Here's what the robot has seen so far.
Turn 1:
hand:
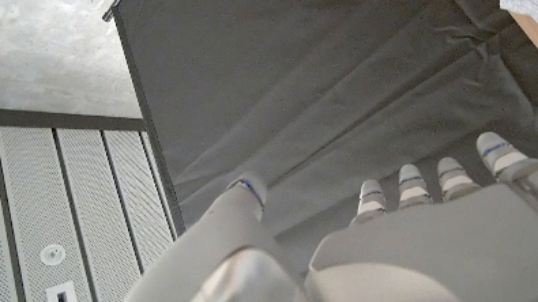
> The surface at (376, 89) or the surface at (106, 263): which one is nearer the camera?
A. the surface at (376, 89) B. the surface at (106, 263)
A
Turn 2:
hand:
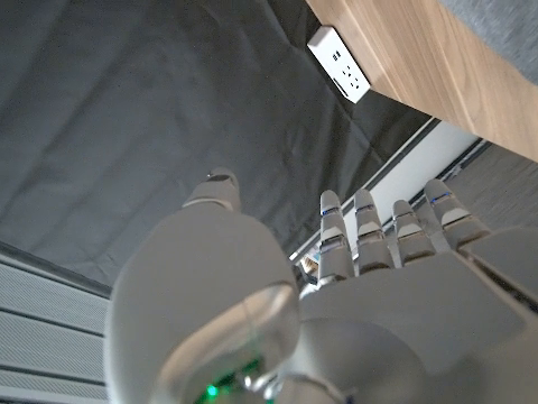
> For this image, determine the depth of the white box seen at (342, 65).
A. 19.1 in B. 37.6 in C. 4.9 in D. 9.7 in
A
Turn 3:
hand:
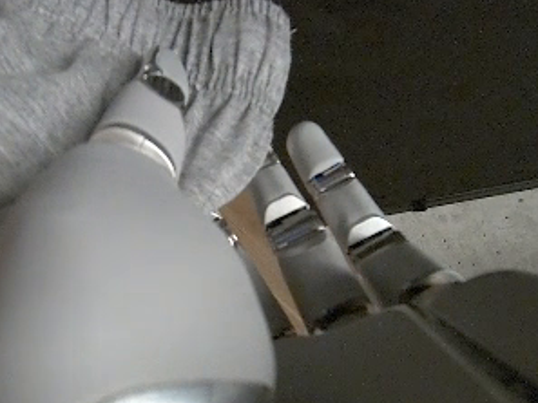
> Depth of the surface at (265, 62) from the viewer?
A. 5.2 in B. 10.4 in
A
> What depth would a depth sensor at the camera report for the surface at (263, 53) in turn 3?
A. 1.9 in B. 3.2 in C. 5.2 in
C
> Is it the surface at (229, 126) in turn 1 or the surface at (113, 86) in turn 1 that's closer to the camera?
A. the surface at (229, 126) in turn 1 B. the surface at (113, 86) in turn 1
A
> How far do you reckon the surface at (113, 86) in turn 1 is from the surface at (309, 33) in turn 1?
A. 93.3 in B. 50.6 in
B
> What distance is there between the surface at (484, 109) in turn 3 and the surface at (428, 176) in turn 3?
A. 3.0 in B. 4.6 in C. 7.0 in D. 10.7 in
C
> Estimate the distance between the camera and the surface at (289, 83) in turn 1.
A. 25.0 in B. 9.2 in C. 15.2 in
A
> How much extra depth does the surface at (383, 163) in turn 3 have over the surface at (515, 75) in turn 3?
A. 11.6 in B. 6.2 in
B
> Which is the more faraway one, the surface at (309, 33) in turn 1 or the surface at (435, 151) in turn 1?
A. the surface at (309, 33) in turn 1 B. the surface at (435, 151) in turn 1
A
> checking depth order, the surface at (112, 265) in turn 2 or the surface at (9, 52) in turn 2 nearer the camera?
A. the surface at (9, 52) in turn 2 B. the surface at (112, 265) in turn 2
A
